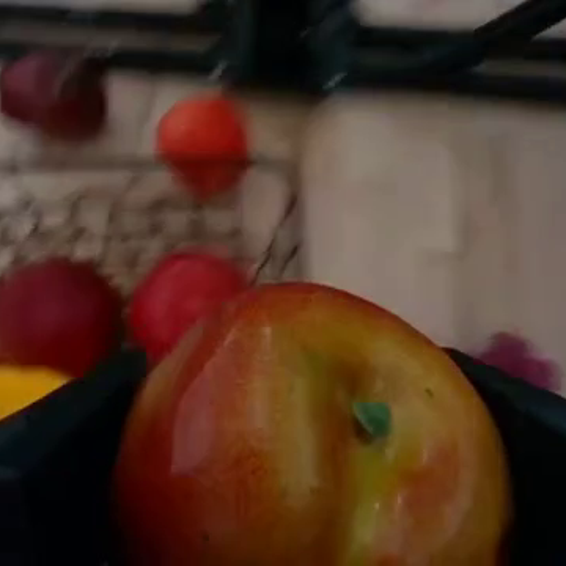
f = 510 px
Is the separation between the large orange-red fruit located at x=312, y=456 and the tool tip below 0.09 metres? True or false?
true
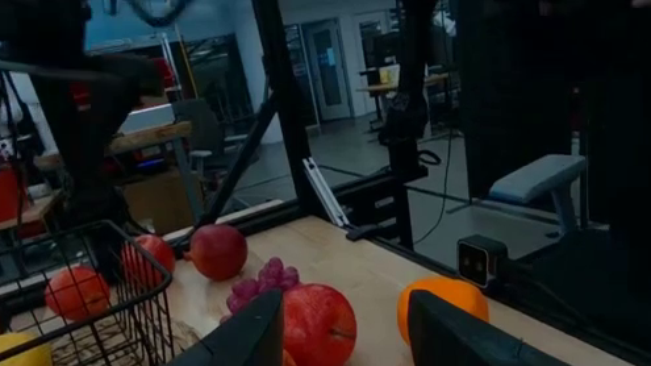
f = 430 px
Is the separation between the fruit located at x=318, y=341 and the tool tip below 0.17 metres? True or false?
false
